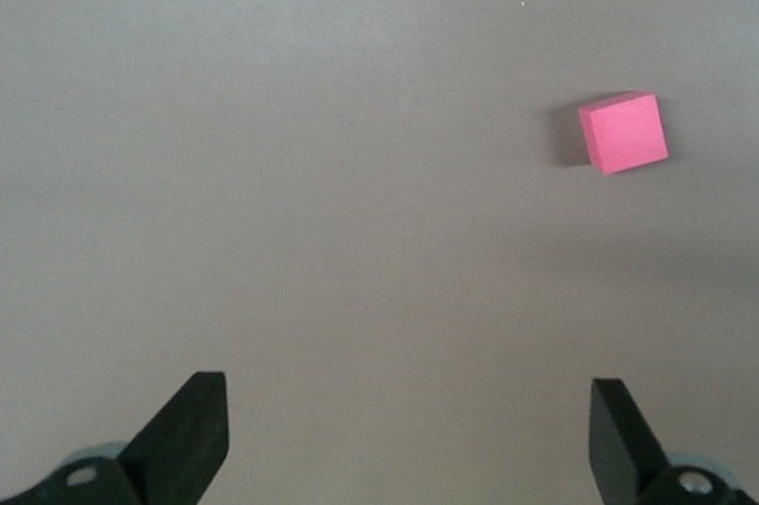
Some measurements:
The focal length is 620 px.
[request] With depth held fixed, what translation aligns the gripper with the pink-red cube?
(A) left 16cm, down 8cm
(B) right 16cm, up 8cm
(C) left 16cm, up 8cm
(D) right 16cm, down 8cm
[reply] B
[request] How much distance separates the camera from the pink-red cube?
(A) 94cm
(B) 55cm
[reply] B
